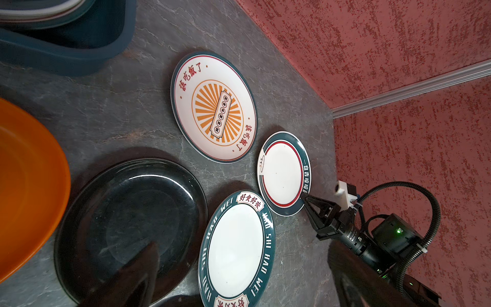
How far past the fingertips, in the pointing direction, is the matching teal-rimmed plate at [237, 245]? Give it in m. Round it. 0.14 meters.
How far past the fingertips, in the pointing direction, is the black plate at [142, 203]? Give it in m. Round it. 0.10 meters.
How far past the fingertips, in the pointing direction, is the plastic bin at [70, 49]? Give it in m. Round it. 0.08 meters.
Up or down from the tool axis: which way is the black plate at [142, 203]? It's down in the gripper's frame.
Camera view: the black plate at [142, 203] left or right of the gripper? Should be left.
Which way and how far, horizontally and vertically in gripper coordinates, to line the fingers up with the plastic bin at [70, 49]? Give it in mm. Go 124 millimeters left and 94 millimeters up.
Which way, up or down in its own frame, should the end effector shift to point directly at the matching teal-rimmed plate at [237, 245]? It's down.
